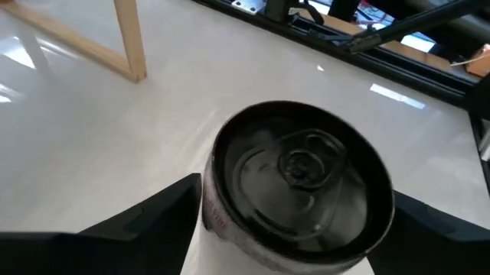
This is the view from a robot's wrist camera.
The distance from the camera to the canned beverage comes out to 7 centimetres.
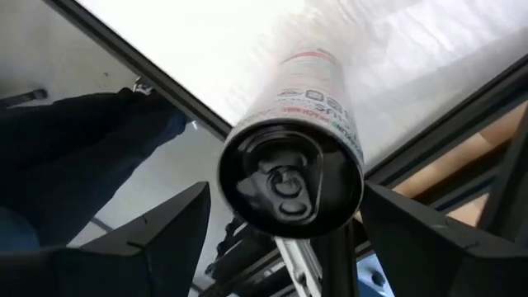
The distance from the camera to the canned beverage comes out to 10 centimetres.
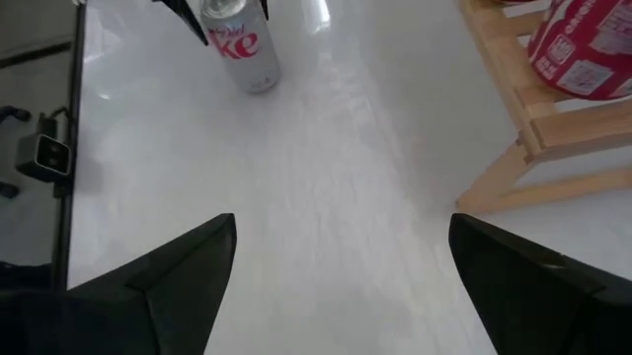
The distance from the camera to the canned beverage at (233, 18) comes out to 32 centimetres.
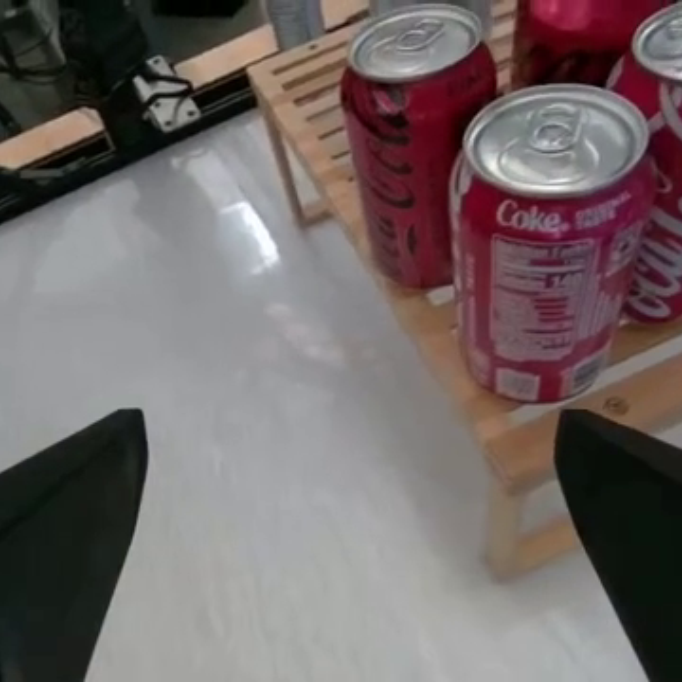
The distance from the camera to the red cola can at (554, 173) comes out to 19 centimetres.
